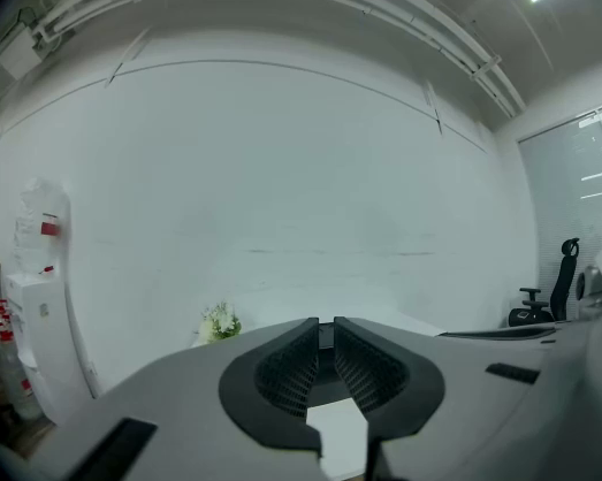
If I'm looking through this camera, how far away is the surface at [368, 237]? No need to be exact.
approx. 0.77 meters

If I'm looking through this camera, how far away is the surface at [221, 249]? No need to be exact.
approx. 0.67 meters

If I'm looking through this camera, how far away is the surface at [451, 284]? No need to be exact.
approx. 0.86 meters

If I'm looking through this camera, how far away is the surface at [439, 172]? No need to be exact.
approx. 0.89 meters

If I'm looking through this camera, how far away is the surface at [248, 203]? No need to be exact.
approx. 0.70 meters

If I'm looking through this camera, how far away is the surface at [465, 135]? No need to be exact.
approx. 1.04 meters

